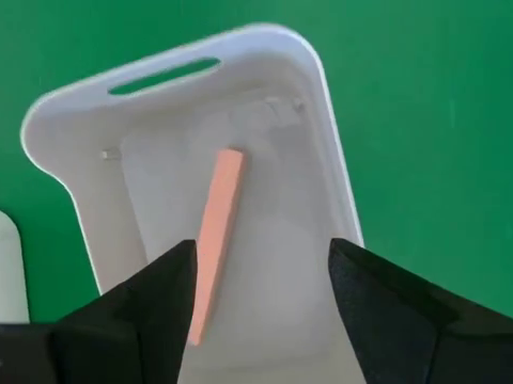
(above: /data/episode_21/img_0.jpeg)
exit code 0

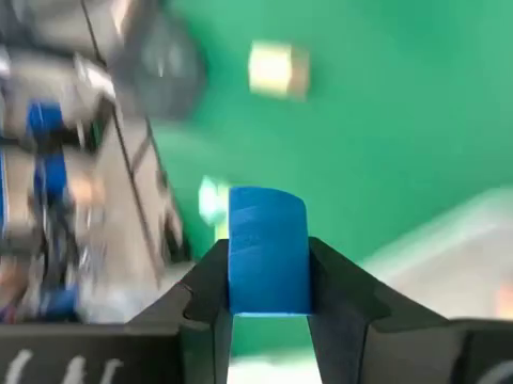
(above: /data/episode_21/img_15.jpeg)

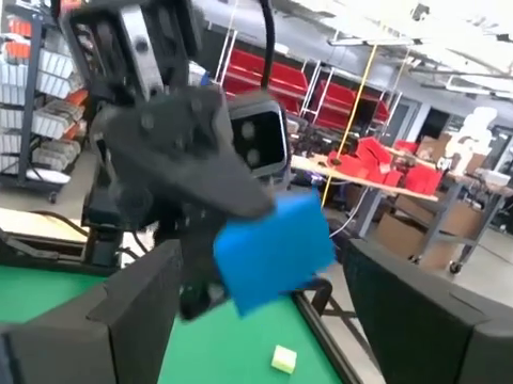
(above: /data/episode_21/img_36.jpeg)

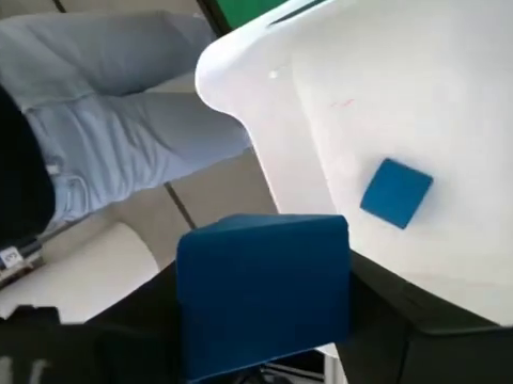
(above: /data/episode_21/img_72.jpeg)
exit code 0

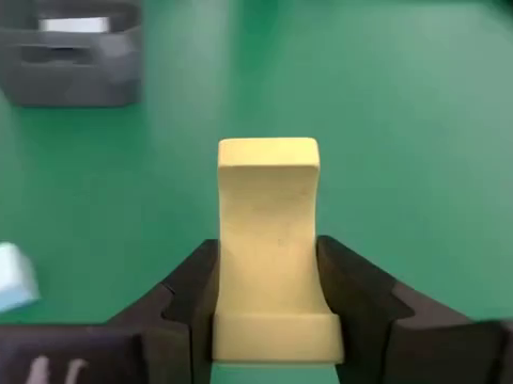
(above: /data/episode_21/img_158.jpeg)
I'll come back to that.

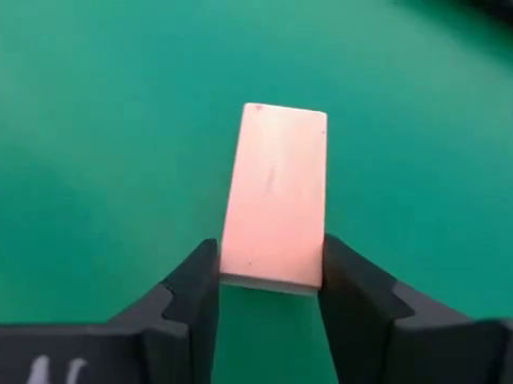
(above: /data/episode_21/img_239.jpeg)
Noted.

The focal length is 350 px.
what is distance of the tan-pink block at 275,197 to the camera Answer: ~0.107 metres
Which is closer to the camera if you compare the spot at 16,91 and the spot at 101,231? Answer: The spot at 101,231
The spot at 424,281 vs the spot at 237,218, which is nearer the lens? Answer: The spot at 237,218
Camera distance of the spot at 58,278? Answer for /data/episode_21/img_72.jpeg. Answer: ~1.710 metres
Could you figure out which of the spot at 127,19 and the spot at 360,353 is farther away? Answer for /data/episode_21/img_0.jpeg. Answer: The spot at 127,19
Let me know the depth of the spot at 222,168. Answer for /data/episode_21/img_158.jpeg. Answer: ~0.094 metres
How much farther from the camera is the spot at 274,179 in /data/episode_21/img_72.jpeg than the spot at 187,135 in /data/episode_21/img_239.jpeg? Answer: 0.066 metres
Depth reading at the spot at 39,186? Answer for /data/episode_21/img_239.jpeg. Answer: ~0.136 metres
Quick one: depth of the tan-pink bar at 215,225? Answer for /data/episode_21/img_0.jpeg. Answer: ~0.208 metres
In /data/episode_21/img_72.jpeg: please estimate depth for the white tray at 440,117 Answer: ~0.196 metres
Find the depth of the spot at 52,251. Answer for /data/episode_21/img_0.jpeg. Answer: ~0.238 metres
